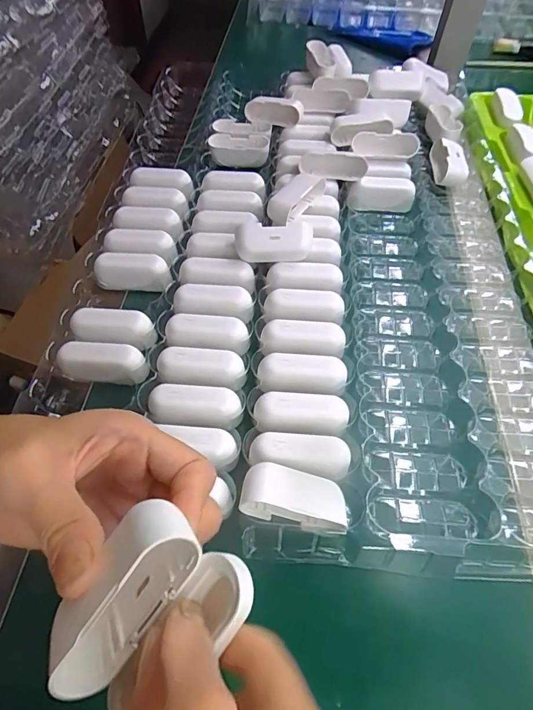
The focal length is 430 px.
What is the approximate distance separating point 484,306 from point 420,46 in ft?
1.653

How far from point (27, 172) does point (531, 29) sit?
86.1cm

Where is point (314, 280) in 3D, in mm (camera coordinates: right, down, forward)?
(39, -61, 349)

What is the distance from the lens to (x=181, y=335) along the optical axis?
0.321 m

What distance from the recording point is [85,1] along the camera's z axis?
823 millimetres

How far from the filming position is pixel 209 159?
46.3cm

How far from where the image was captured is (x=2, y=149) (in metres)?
0.682

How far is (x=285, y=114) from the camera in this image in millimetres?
466

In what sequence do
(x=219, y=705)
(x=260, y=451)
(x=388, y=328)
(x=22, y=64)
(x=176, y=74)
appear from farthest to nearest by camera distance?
(x=22, y=64) → (x=176, y=74) → (x=388, y=328) → (x=260, y=451) → (x=219, y=705)

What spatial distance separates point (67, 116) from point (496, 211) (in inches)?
33.27

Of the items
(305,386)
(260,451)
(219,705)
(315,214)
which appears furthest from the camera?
(315,214)

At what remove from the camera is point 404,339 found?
0.348 m

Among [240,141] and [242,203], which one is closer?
[242,203]

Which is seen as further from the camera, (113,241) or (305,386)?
(113,241)

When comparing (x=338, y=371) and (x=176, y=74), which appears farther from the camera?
(x=176, y=74)

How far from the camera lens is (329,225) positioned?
1.273ft

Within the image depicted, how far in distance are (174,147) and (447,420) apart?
412 millimetres

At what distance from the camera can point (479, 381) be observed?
32.7cm

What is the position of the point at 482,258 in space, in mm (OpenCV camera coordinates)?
(199, -90, 401)

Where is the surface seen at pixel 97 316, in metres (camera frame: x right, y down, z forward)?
(-0.130, -0.030, 0.324)

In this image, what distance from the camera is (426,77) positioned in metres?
0.520

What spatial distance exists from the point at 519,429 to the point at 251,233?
0.249 metres

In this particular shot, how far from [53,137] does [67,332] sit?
69.5 cm
